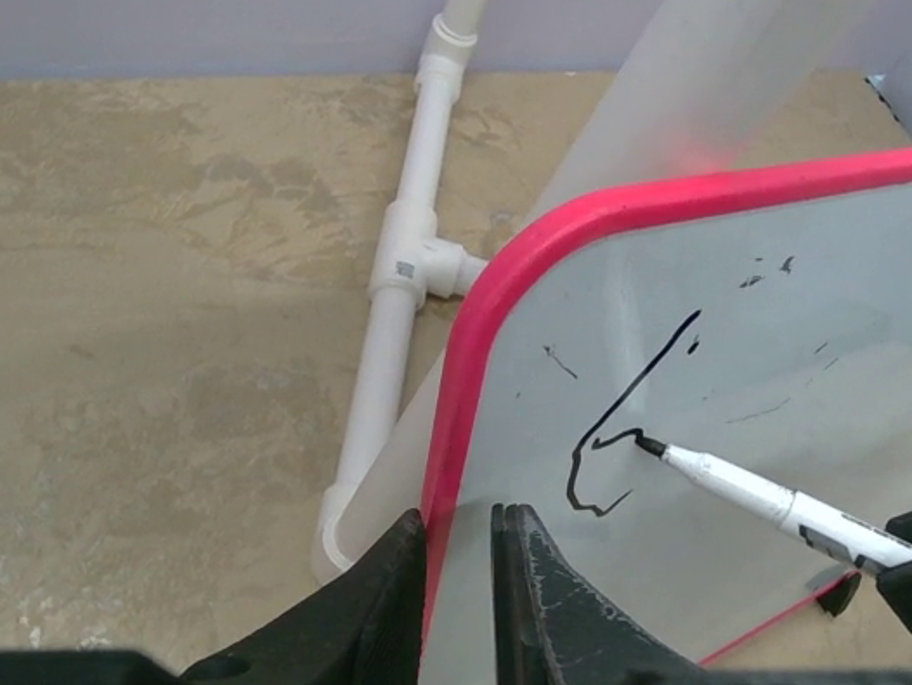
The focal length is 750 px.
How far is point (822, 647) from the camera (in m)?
0.450
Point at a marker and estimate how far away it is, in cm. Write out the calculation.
Position in the image: (814, 521)
Edge pixels: (635, 439), (900, 564)
Apparent size = √((900 - 635)² + (564 - 439)²) = 293 px
Actual size ≈ 6.3 cm
Depth = focal length × actual size / apparent size = 750 × 6.3 / 293 = 16.1 cm
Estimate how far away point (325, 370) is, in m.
0.415
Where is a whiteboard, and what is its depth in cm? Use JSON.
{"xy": [838, 330], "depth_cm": 19.4}
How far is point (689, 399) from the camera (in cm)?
17.4
